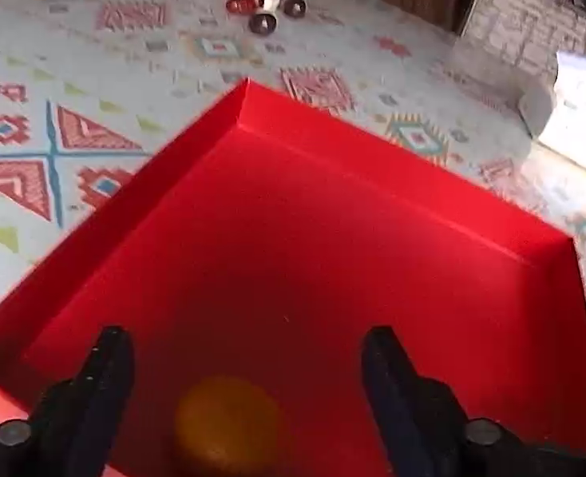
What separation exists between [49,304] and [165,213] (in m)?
0.081

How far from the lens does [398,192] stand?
0.299m

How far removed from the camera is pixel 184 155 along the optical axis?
242 mm

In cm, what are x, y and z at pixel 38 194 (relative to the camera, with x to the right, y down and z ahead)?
(-12.4, -2.0, 21.7)

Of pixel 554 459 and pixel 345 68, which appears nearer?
pixel 554 459

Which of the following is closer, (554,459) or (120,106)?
(554,459)

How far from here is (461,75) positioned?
0.553 m

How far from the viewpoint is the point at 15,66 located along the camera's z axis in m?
0.288

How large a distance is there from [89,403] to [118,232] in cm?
12.4

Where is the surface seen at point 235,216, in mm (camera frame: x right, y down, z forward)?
(-29, -11, 246)

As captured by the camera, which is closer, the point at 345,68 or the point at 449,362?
the point at 449,362

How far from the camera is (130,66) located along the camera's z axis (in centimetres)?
32.9

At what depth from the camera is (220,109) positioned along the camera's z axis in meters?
0.267

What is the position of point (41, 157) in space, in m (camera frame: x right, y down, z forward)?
(-0.134, -0.042, 0.235)

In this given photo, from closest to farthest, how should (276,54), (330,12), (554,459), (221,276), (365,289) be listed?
(554,459) < (221,276) < (365,289) < (276,54) < (330,12)

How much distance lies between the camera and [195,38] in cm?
39.6

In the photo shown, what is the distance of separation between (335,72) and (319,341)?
11.57 inches

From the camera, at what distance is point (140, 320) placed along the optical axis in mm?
186

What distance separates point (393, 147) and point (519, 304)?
120mm

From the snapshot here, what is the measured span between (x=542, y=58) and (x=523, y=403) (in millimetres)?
898

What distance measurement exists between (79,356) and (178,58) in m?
0.267

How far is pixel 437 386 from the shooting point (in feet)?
0.326

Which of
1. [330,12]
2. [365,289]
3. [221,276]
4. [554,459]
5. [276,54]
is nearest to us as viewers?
[554,459]
